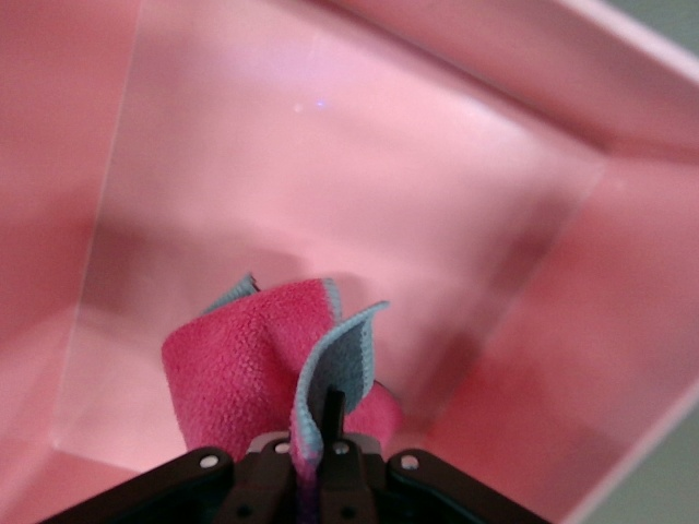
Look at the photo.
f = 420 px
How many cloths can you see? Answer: I can see one cloth.
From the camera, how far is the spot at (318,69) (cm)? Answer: I'd say 18.5 cm.
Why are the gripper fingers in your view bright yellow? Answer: They aren't yellow; the gripper fingers I see are black.
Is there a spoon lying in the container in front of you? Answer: No, I don't see a spoon in the container.
